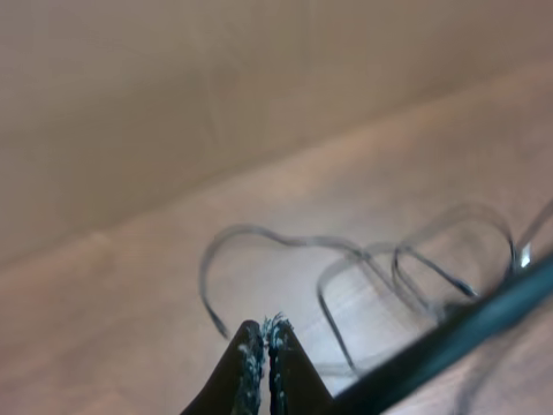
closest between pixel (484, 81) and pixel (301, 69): pixel (301, 69)
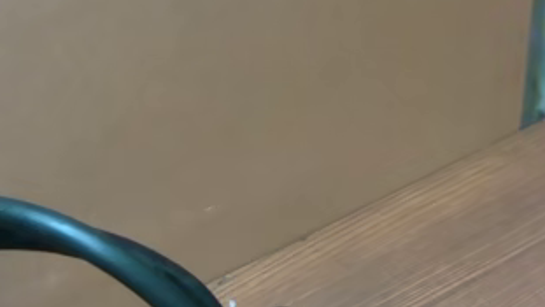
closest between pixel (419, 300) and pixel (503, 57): pixel (419, 300)
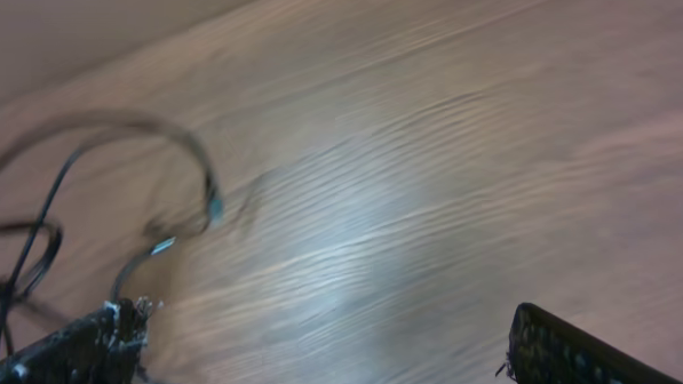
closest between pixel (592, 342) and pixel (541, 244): pixel (592, 342)
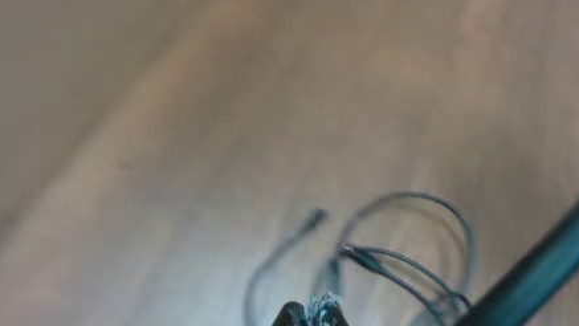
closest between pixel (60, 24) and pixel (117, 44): pixel (60, 24)
